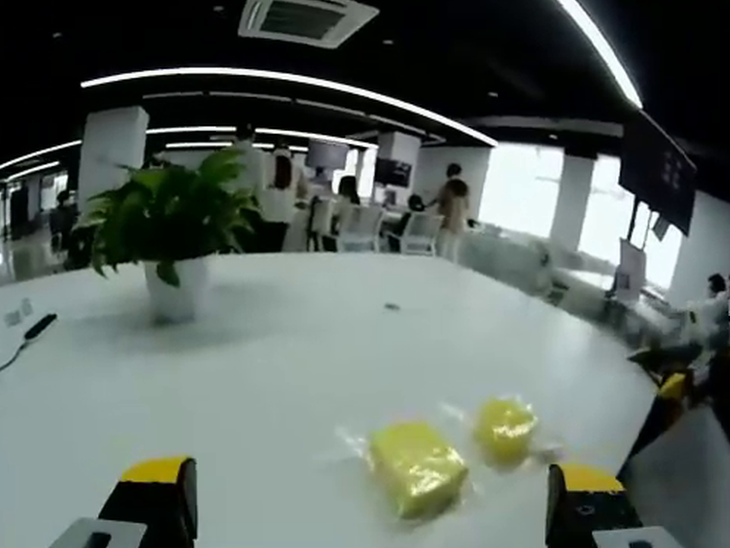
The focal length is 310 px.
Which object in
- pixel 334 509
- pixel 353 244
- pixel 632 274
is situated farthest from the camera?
pixel 353 244

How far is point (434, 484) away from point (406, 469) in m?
0.029

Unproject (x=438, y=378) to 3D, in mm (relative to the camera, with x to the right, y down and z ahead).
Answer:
(117, 164, 466)

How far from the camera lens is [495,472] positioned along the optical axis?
0.277 metres

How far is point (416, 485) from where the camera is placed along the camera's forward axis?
0.218m

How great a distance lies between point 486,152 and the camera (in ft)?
17.736

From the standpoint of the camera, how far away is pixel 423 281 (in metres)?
1.039

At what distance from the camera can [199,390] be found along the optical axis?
0.351 m

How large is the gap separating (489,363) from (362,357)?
0.795 feet

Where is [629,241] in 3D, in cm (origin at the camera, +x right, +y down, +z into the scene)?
(105.1, -17.8, 91.2)

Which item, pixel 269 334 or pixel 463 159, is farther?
pixel 463 159

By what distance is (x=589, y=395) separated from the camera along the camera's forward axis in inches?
17.38

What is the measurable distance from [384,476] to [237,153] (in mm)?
539

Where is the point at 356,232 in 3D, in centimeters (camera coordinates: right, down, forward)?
(-8.6, -40.0, 301.2)

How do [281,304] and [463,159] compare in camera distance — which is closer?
[281,304]

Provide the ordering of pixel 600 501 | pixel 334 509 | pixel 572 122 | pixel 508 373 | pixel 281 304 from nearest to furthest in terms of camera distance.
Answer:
pixel 600 501 → pixel 334 509 → pixel 508 373 → pixel 281 304 → pixel 572 122

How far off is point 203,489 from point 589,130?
4.882m

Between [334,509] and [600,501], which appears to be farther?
[334,509]

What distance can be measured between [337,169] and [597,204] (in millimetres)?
3869

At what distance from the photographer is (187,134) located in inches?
207.74

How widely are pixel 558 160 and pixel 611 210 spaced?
1.244 metres

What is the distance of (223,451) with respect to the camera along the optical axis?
0.263 metres

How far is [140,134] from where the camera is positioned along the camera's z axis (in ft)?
12.765
